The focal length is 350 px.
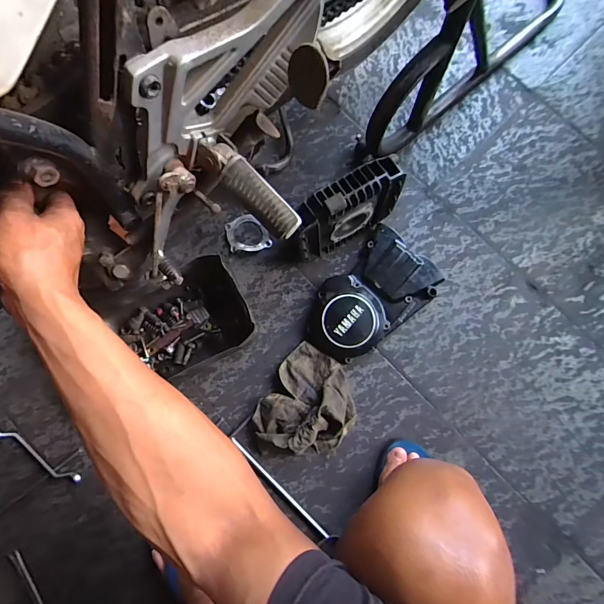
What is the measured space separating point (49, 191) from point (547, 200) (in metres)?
0.814

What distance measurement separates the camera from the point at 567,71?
727 millimetres

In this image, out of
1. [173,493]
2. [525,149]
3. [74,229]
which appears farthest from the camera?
[525,149]

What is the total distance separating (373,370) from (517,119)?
583 millimetres

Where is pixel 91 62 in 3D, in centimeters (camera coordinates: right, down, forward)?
(-14.2, -16.2, 23.9)

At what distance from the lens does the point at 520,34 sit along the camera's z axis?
71.7cm

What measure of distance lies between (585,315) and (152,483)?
77.0 centimetres

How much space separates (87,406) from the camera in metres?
0.276

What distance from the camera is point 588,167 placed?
27.52 inches

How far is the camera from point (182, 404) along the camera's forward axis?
298 mm

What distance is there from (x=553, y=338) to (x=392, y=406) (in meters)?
0.323

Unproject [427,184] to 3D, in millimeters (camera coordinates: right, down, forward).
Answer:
(248, -233, 697)

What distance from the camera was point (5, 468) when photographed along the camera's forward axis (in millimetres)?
655

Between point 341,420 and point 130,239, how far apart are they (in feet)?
1.400

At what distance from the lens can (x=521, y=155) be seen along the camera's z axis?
2.297 feet

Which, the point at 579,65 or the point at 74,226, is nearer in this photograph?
the point at 74,226

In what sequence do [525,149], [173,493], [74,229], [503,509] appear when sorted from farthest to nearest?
1. [525,149]
2. [503,509]
3. [74,229]
4. [173,493]

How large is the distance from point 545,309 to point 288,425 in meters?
0.513

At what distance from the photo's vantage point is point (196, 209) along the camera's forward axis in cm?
71.2

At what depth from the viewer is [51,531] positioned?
64.1 centimetres

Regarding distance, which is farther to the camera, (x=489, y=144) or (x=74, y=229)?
(x=489, y=144)

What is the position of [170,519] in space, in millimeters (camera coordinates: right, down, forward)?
(-101, 166, 270)

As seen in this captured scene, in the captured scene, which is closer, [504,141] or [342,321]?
[342,321]
